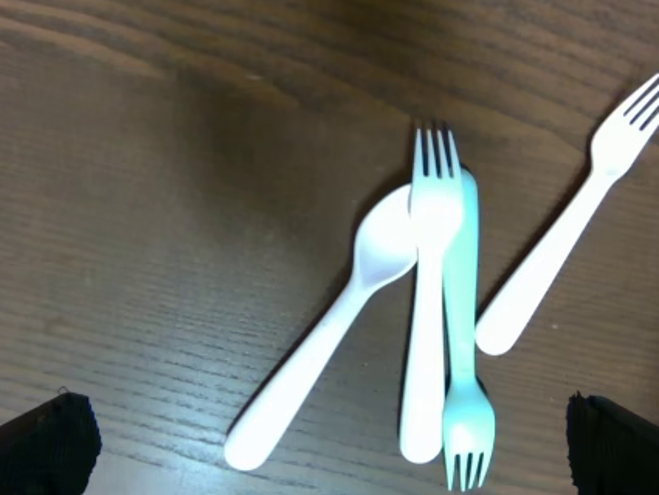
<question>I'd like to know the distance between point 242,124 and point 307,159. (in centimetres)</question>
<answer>3.5</answer>
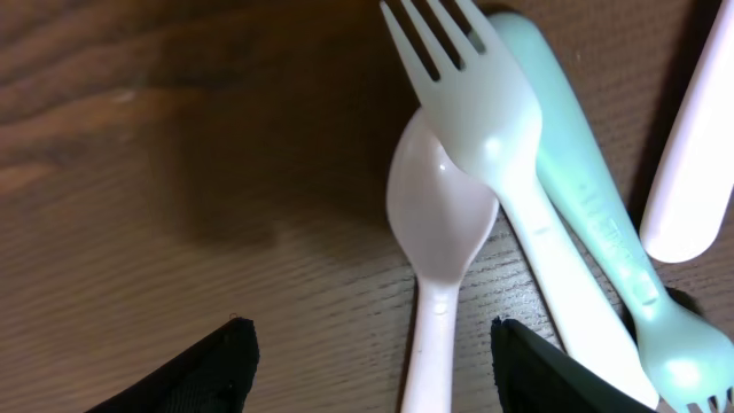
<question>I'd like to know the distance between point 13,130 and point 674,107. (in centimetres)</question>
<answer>20.0</answer>
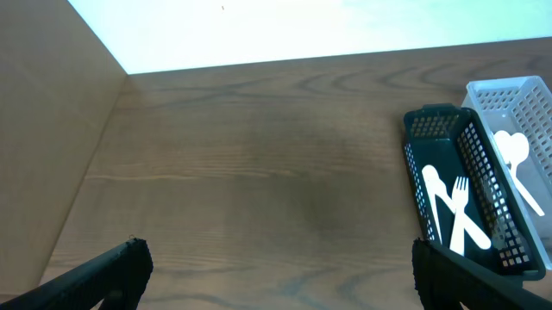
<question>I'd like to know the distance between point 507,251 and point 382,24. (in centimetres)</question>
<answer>52.7</answer>
